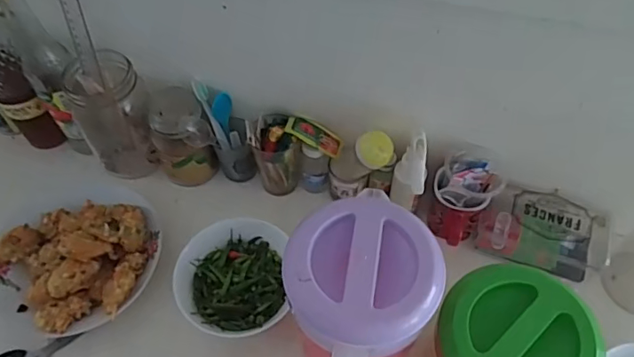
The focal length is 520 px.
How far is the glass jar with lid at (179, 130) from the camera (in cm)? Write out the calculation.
Opposite edges: (166, 87), (199, 185)
Actual size ≈ 13.7 cm
Size in the image = √((199 - 166)² + (185 - 87)²) = 103 px
Depth = focal length · actual size / size in the image = 520 · 13.7 / 103 = 69.2 cm
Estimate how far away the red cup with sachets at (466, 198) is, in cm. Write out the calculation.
Opposite edges: (487, 151), (434, 234)
Actual size ≈ 11.8 cm
Size in the image = √((487 - 434)² + (234 - 151)²) = 98 px
Depth = focal length · actual size / size in the image = 520 · 11.8 / 98 = 62.6 cm
